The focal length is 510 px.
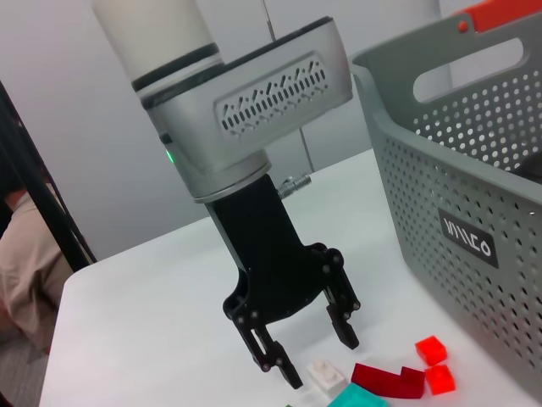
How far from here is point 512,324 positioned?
0.970 feet

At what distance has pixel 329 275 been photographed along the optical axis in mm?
355

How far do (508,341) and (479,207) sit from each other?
9.0 cm

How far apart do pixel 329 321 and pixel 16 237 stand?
1228 mm

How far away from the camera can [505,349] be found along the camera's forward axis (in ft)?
1.048

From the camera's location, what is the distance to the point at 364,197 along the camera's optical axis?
0.616m

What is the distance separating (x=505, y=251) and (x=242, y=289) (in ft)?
0.551

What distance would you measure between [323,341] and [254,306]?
4.28 inches

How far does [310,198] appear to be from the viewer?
2.156ft

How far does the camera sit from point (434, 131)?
46.1cm

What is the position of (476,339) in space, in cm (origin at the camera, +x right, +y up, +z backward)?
(13.8, -9.2, -35.7)

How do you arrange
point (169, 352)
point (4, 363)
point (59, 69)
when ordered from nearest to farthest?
point (169, 352) < point (59, 69) < point (4, 363)

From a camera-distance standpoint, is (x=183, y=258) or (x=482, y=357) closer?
(x=482, y=357)

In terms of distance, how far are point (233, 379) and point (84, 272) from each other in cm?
34.2

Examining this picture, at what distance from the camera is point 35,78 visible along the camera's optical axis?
0.715m

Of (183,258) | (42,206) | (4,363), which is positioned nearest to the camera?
(183,258)

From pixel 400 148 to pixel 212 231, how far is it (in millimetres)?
362

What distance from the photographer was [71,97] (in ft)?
2.397

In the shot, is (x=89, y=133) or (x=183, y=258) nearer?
(x=183, y=258)

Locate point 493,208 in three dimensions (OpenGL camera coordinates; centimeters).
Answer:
(11.1, -0.1, -26.4)

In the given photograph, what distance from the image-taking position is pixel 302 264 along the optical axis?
34.0 cm

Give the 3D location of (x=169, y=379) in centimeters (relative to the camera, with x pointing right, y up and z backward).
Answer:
(-9.0, -14.7, -43.8)

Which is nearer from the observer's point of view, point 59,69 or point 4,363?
point 59,69
